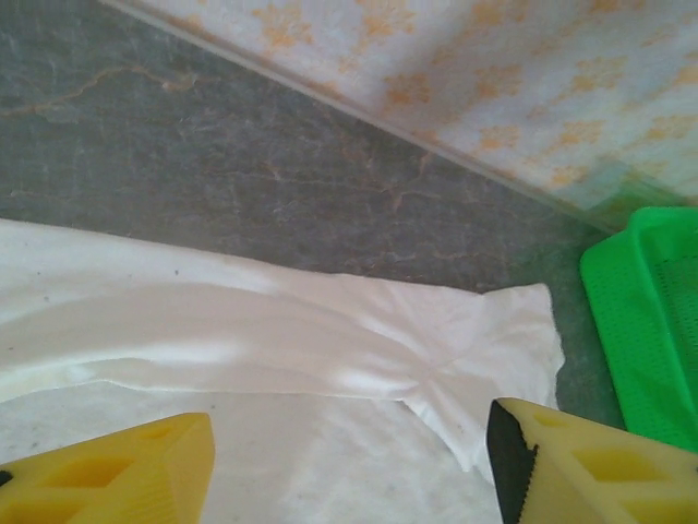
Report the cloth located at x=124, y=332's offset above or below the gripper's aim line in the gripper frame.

For the arm to point straight at the cloth located at x=124, y=332, its up/down shift in the gripper's own frame is 9.9 cm down.

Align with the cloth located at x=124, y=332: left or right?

In this image, the cloth located at x=124, y=332 sits on the gripper's left.

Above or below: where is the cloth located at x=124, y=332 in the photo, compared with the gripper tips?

In the photo, the cloth located at x=124, y=332 is above the gripper tips.

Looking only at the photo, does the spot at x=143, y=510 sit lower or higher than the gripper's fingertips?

In the photo, the spot at x=143, y=510 appears lower than the gripper's fingertips.

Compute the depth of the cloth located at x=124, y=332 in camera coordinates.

The distance from the camera to the cloth located at x=124, y=332 comes out to 29.4 cm.

